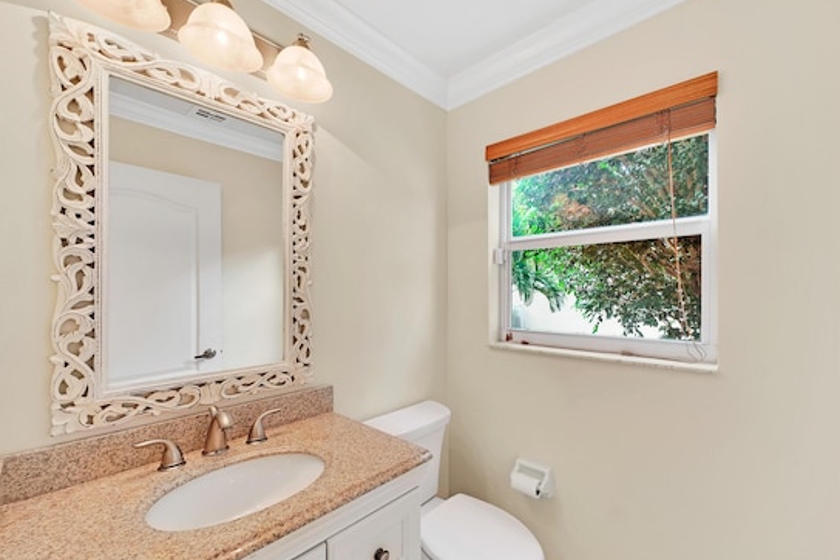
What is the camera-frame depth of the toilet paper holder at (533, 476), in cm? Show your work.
Opposite edges: (509, 478), (552, 478)
Physical size across the line of sight ≈ 17.8 cm
Size in the image = 552 − 509 = 43 px
Focal length ≈ 360 px
Depth = focal length × physical size ÷ size in the image = 360 × 17.8 ÷ 43 = 149.0 cm
